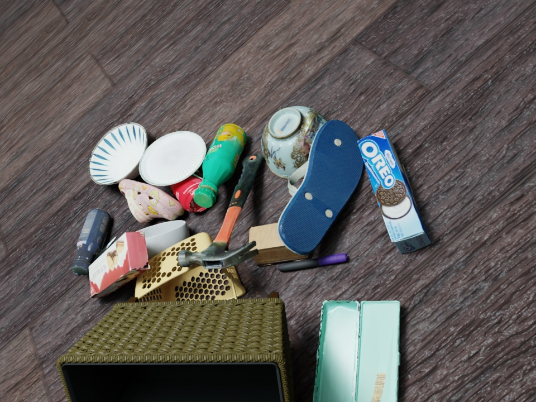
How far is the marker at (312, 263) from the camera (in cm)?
93.4
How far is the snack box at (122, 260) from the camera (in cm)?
102.6
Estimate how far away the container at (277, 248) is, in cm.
96.0
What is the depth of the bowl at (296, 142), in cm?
104.2
